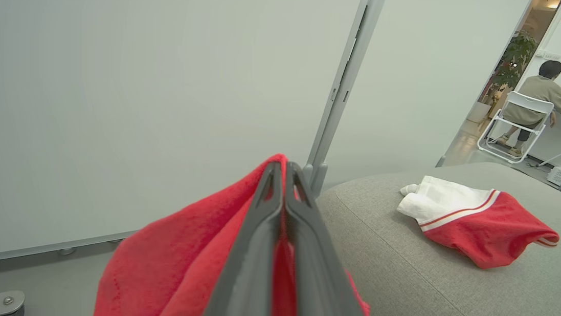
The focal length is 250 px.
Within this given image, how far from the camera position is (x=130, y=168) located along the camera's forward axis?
0.53m

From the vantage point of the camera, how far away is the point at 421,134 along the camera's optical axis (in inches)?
45.08

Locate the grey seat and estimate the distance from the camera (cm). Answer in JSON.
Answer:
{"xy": [433, 288], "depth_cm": 37.2}

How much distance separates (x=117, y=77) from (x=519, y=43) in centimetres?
458.9

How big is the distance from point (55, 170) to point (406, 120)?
1.11 metres

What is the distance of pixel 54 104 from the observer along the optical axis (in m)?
0.41

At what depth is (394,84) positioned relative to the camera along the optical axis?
86.0 centimetres

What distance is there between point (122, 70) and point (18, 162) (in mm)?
247

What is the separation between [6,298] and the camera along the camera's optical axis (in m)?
0.40

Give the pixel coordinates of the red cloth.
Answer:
[172,277]

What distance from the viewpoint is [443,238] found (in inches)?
15.80

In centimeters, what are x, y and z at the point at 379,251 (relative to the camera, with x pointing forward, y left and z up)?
(43.4, -17.2, -16.2)

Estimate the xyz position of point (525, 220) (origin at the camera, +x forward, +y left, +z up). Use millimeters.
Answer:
(364, -367, -94)

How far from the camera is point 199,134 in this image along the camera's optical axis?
1.898ft

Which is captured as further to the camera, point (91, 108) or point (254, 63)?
point (254, 63)

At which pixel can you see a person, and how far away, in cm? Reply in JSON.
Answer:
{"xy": [536, 96], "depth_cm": 244.4}

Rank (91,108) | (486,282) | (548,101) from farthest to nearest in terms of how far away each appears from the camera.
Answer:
(548,101), (91,108), (486,282)

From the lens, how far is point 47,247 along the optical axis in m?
0.51

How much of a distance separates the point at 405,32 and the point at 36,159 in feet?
3.20

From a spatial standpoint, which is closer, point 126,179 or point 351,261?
point 351,261
